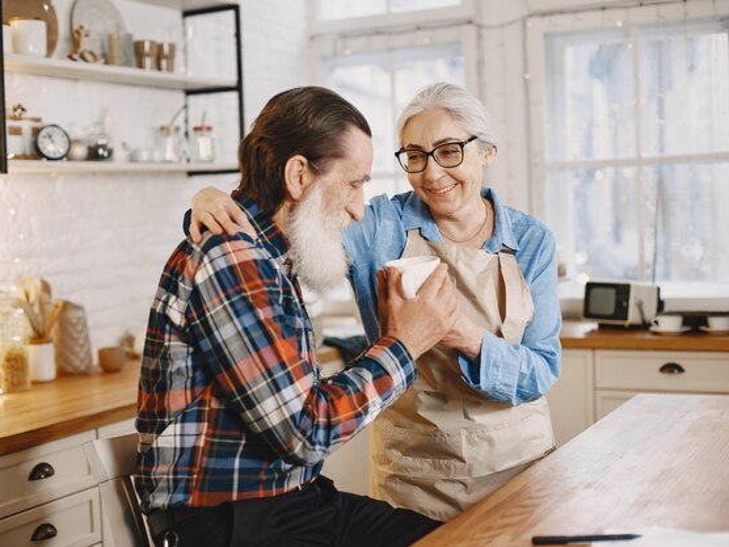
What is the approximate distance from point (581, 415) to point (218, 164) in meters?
1.84

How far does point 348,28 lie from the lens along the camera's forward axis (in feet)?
16.8

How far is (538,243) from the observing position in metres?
2.47

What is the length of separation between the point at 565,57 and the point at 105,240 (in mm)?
2347

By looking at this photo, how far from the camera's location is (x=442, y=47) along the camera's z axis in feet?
16.4

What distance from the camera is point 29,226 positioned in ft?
11.6

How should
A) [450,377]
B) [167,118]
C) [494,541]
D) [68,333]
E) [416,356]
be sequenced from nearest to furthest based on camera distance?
[494,541] → [416,356] → [450,377] → [68,333] → [167,118]

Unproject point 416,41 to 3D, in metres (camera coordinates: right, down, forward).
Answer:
(0.26, -1.17, 4.96)

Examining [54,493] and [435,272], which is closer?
[435,272]

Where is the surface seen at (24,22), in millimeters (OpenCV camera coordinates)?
(-1127, -830, 3258)

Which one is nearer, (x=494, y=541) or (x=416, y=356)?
(x=494, y=541)

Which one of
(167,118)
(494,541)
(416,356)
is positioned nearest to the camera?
(494,541)

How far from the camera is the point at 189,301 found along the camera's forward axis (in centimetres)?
172

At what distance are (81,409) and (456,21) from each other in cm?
289

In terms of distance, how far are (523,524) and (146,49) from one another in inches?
109

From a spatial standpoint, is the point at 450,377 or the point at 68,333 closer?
the point at 450,377

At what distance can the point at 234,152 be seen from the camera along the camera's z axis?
4648 millimetres

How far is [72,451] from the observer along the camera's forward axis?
2786 mm

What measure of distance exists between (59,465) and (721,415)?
177cm

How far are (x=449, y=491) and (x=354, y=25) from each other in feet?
10.9

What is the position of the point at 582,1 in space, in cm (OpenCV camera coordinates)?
(102, -127, 461)

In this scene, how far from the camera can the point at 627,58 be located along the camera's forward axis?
15.0 feet

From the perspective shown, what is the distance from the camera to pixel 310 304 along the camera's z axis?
4148 millimetres
